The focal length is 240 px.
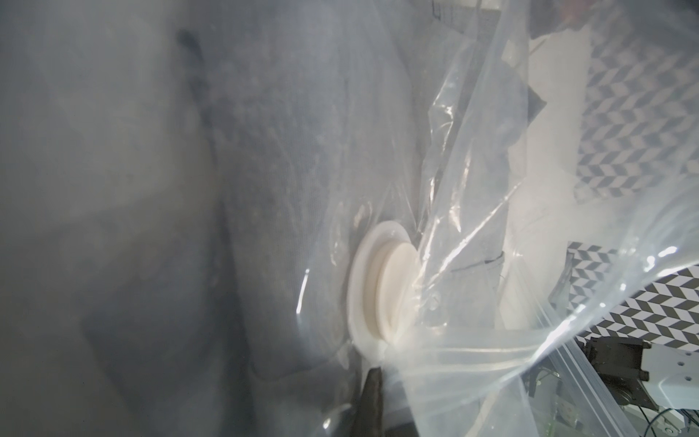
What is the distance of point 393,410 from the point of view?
69 millimetres
